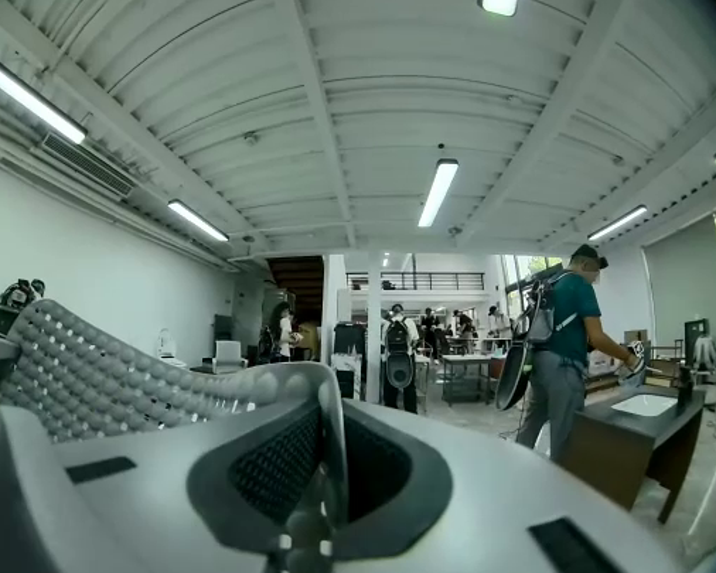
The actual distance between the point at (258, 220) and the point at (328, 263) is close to 155.0 centimetres.
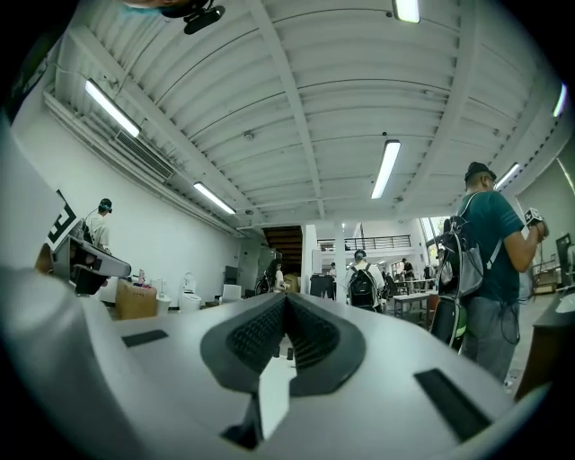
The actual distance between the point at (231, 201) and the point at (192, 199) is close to 112.0 centimetres.
